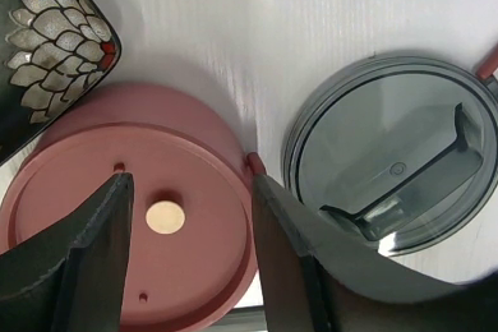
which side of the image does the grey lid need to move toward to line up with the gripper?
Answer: left
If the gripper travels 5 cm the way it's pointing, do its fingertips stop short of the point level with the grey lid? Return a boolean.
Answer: true
